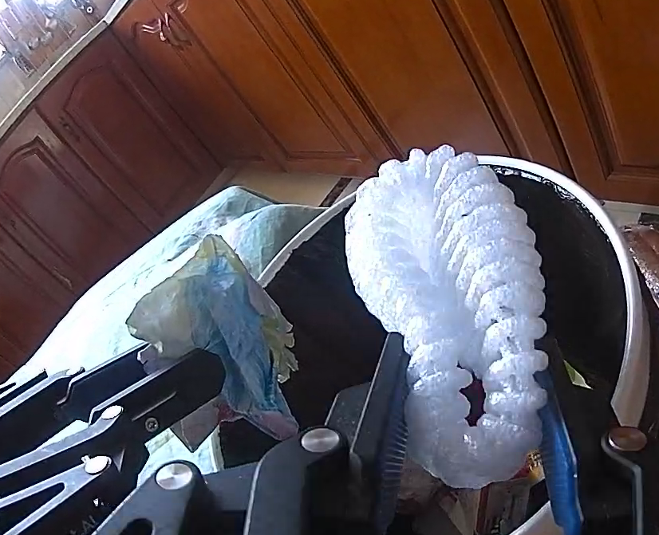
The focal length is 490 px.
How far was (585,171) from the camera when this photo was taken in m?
0.663

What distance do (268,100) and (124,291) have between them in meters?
0.766

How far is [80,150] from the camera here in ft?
4.698

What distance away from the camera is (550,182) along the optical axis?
0.608 ft

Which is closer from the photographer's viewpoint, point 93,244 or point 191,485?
point 191,485

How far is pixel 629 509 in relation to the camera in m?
0.057

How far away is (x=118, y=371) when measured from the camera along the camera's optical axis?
0.581 ft

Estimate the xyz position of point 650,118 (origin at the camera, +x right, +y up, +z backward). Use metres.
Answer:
(0.399, 0.188, -0.503)

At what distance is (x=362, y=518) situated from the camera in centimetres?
6.9

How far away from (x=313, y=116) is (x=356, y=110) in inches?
6.11

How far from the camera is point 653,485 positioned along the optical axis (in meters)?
0.056

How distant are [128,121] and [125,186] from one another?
0.213 metres

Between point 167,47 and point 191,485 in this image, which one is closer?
point 191,485

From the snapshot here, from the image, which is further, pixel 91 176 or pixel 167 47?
pixel 91 176

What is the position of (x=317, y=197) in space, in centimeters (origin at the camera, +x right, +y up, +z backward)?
(-3.2, 18.1, -128.2)

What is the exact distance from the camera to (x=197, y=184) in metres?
1.699

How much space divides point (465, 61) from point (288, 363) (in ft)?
1.918

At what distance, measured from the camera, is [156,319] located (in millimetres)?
174

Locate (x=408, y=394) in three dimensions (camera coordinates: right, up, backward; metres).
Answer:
(0.015, -0.026, -0.098)

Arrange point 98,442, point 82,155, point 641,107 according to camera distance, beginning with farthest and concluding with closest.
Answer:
point 82,155 > point 641,107 > point 98,442

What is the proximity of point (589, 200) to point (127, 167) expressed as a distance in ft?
5.298

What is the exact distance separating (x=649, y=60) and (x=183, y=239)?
570 millimetres

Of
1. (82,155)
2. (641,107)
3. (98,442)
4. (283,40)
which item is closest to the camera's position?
(98,442)
